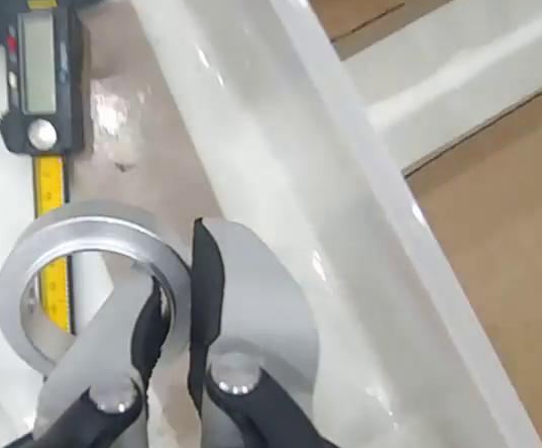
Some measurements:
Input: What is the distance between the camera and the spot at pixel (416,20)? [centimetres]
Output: 23 centimetres
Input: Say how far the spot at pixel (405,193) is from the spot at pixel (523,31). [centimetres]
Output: 15 centimetres
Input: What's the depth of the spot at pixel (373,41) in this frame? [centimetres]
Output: 22 centimetres
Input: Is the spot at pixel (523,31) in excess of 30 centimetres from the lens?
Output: No
